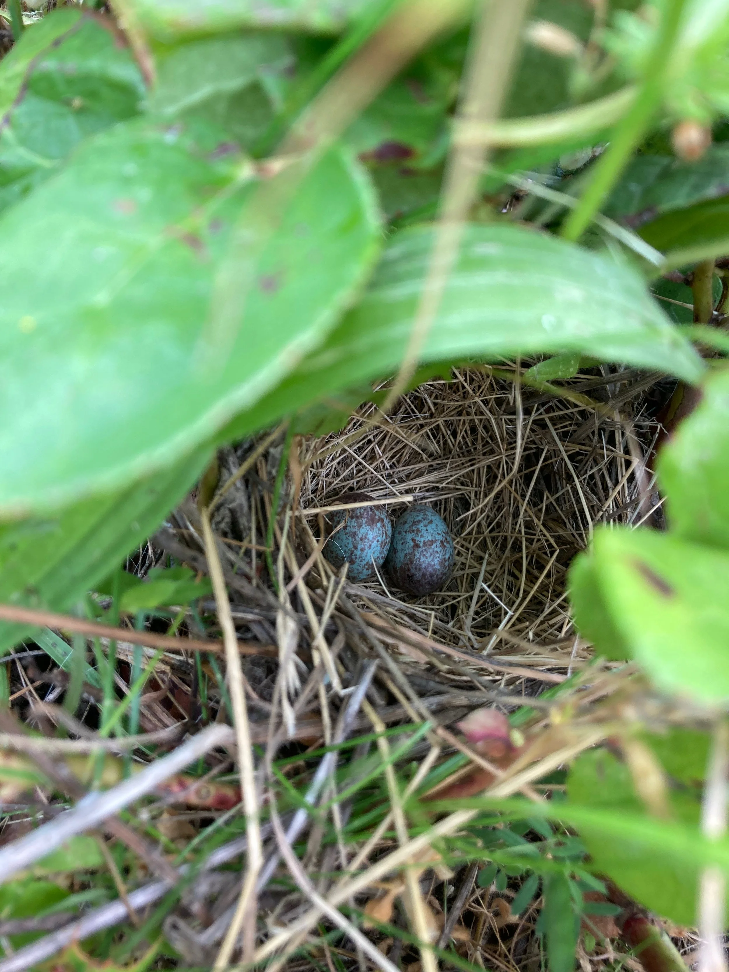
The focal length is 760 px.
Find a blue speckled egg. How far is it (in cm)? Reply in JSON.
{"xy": [359, 537], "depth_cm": 16.2}
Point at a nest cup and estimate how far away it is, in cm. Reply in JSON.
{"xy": [484, 499], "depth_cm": 17.4}
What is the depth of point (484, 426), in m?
0.172
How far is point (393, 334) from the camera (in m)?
0.057
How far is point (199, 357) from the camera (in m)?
0.051
